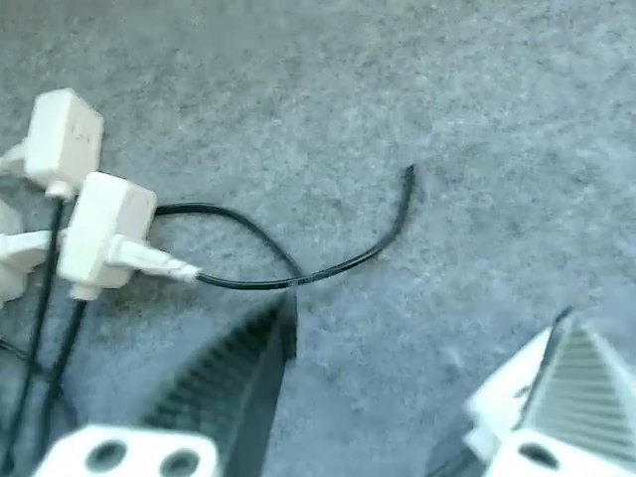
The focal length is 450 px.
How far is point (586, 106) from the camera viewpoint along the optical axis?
0.190 metres

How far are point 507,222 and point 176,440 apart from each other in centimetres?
15.4

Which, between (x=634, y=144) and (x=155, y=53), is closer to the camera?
(x=634, y=144)

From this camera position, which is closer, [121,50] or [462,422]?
[462,422]

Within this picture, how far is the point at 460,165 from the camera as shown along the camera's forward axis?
19.4cm

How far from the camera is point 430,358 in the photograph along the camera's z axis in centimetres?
17.6

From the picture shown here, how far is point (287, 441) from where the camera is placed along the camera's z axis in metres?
0.179

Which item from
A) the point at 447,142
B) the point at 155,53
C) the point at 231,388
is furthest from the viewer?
the point at 155,53

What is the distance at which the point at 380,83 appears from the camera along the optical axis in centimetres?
21.3

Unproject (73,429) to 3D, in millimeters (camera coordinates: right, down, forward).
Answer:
(-108, 84, 199)

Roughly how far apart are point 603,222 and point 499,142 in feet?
0.169

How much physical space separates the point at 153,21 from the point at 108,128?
0.069 m

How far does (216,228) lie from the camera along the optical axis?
211 mm

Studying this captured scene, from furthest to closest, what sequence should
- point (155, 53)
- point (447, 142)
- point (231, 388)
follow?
point (155, 53), point (447, 142), point (231, 388)

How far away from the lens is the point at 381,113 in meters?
0.209

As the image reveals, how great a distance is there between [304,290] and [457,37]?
13.8cm

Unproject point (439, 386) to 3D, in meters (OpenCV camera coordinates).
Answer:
(0.047, 0.056, 0.172)

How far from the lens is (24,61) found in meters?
0.271

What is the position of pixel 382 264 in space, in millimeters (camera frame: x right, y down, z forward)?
(27, 11, 190)

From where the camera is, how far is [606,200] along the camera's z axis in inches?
7.00

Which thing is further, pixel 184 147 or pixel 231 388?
pixel 184 147

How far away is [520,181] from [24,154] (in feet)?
0.798

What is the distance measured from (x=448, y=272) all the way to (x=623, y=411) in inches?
4.04
